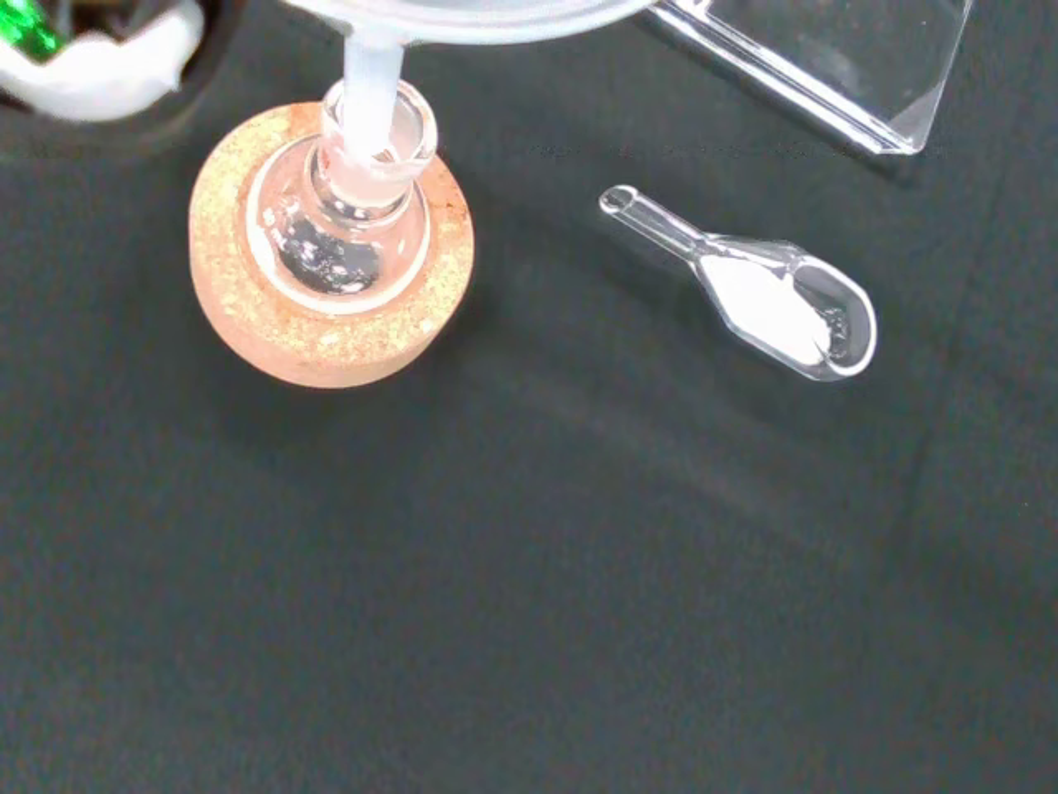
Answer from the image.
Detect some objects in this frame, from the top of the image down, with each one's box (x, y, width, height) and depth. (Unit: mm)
clear plastic tray: [651, 0, 323, 155], 400 mm
clear glass flask: [246, 83, 190, 231], 269 mm
cork ring stand: [190, 103, 284, 286], 278 mm
clear weighing scoop: [600, 185, 278, 197], 349 mm
white powder: [699, 255, 133, 111], 348 mm

